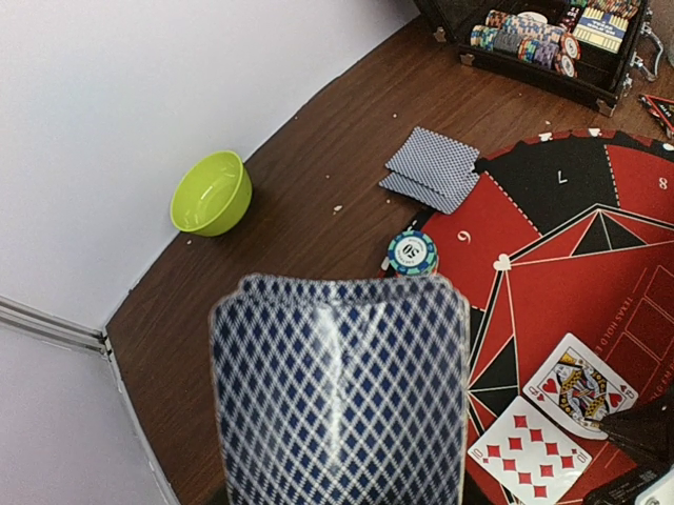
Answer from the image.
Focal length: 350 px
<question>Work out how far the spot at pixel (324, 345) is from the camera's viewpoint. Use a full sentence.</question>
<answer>The camera's distance to the spot at pixel (324, 345) comes out to 2.4 inches.</answer>
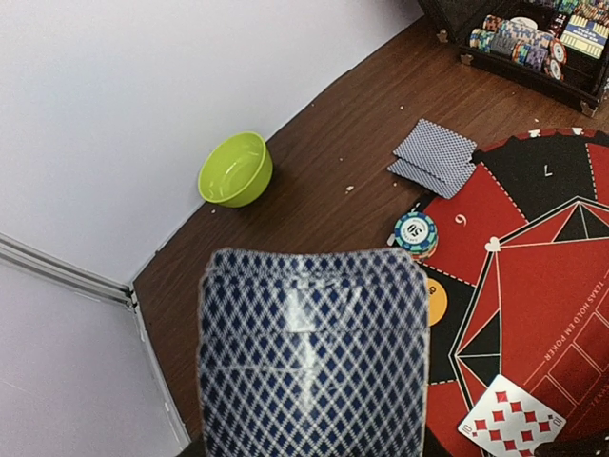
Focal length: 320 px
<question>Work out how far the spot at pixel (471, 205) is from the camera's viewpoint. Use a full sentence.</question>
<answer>The camera's distance to the spot at pixel (471, 205) comes out to 12.0 inches.</answer>
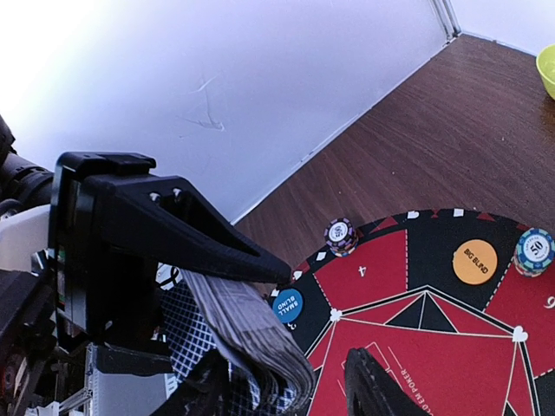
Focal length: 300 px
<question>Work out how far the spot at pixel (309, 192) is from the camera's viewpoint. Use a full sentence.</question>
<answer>The camera's distance to the spot at pixel (309, 192) comes out to 18.8 inches.</answer>
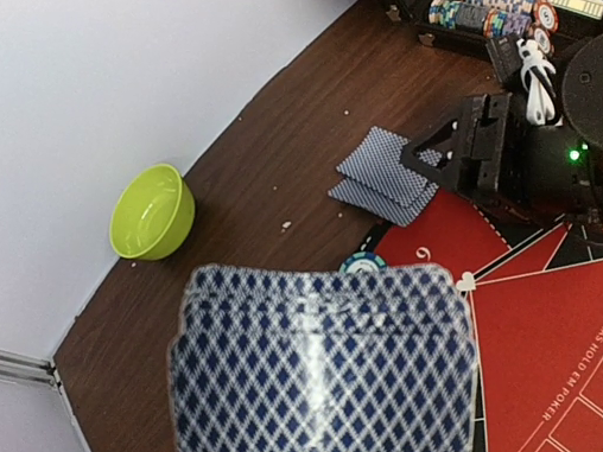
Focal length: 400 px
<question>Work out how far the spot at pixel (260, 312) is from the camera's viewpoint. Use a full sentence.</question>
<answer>The camera's distance to the spot at pixel (260, 312) comes out to 2.5 inches.</answer>
